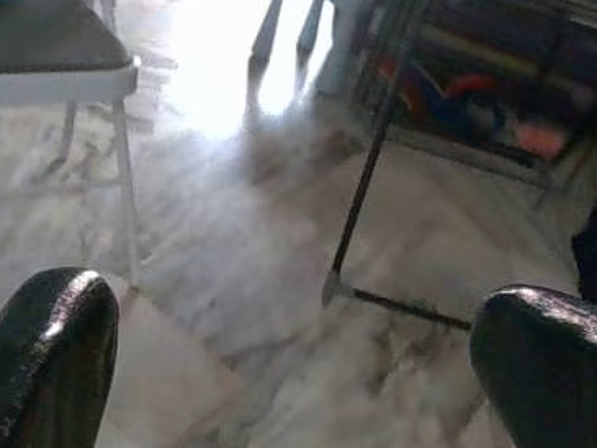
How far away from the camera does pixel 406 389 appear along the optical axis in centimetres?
111.1

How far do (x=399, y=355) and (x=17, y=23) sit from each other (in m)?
0.805

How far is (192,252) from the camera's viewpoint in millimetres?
1245

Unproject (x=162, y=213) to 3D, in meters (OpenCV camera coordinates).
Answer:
(-0.270, -0.020, 1.315)

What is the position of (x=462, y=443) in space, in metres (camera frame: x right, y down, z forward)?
(0.260, 0.352, 1.050)

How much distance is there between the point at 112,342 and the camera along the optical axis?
96 mm

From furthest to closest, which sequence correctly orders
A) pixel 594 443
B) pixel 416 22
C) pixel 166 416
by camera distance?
pixel 416 22, pixel 166 416, pixel 594 443

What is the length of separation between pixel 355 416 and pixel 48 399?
101.8 centimetres

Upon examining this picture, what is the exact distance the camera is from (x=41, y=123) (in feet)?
4.752

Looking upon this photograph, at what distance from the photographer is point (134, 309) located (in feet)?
3.587

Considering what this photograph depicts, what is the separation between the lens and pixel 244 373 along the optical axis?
104.8 centimetres

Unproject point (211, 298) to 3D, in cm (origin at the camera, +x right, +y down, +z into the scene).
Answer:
(-15.3, 13.3, 116.2)

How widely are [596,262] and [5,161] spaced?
1087 mm

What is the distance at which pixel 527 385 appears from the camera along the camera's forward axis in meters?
0.090

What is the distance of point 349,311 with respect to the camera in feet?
4.030

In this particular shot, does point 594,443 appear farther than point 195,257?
No

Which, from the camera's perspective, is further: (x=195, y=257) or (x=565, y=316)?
(x=195, y=257)

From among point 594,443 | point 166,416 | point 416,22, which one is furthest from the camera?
point 416,22

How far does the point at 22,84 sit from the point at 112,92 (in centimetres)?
11.7

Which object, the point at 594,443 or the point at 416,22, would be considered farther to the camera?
the point at 416,22

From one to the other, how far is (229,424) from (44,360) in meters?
0.941

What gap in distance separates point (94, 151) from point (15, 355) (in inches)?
55.89

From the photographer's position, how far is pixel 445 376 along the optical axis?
3.808 feet
